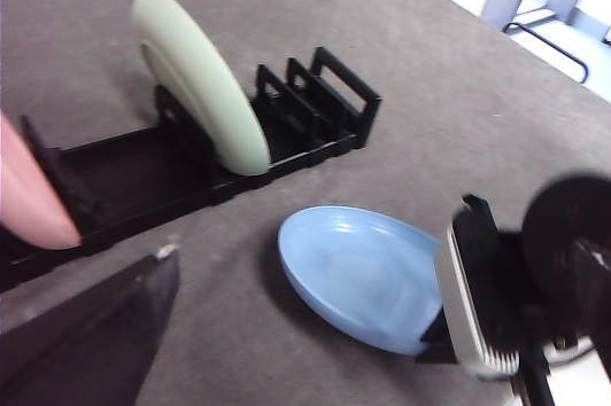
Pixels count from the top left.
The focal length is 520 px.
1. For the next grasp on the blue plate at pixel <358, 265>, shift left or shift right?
Confirmed: left.
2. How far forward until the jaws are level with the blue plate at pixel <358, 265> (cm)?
The blue plate at pixel <358, 265> is 31.9 cm ahead.
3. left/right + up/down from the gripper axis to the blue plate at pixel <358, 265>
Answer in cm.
The in-plane displacement from the gripper axis to the blue plate at pixel <358, 265> amounts to 1.8 cm to the left and 22.3 cm down.
